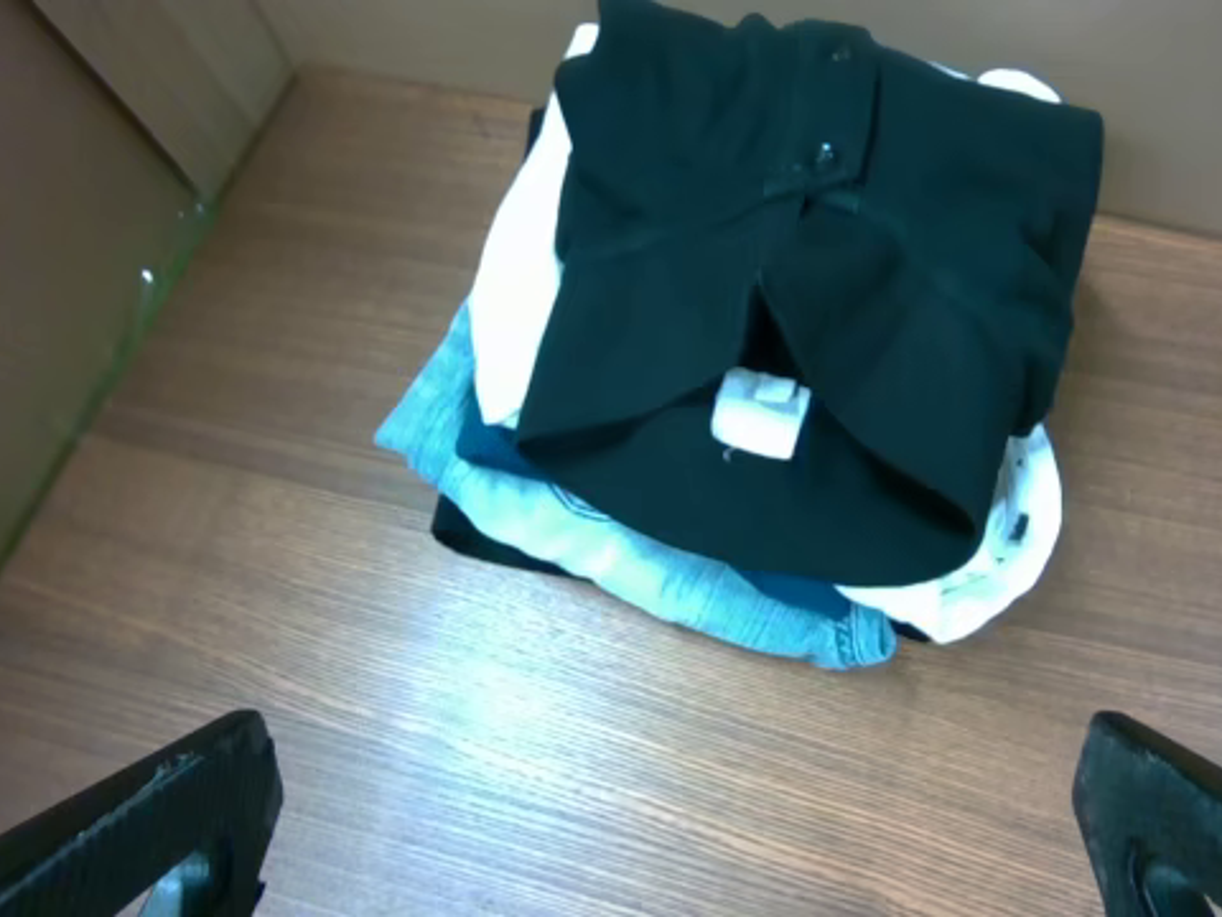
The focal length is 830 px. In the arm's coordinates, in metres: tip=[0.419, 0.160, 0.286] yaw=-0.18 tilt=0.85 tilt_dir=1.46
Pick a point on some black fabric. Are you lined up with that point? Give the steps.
Black fabric: at (826, 212)
Where the gripper would land if it went straight down: (731, 792)
Error right in the picture ≈ 0.036 m
Error up in the picture ≈ 0.170 m
Picture right, in the arm's axes = (cos(yaw), sin(yaw)) = (cos(-0.18), sin(-0.18)) = (0.984, -0.179)
Picture up, in the arm's axes = (-sin(yaw), cos(yaw)) = (0.179, 0.984)
Move = error right × picture right + error up × picture up = 0.036 × (0.984, -0.179) + 0.170 × (0.179, 0.984) = (0.066, 0.161) m
New position = tip + move = (0.419, 0.160) + (0.066, 0.161) = (0.485, 0.321) m
Length of the move = √(0.066² + 0.161²) = 0.174 m
Lined up (within 0.02 m)? 0.174 ≥ 0.02, so no
